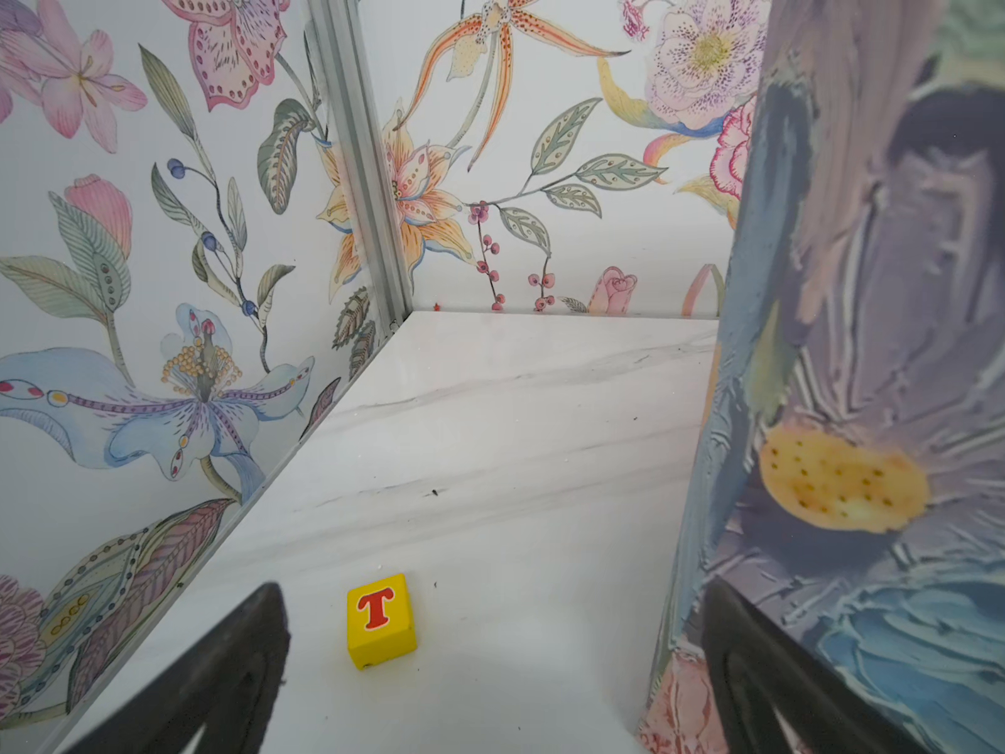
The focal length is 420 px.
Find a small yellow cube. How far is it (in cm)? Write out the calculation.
Position in the image: (381, 637)
Opposite edges: (347, 628), (411, 615)
Apparent size = √((411 - 347)² + (628 - 615)²) = 65 px
Physical size ≈ 3.0 cm
Distance = focal length · physical size / apparent size = 420 · 3.0 / 65 = 19.4 cm
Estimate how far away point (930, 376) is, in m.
0.07
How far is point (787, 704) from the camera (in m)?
0.07
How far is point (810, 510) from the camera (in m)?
0.09
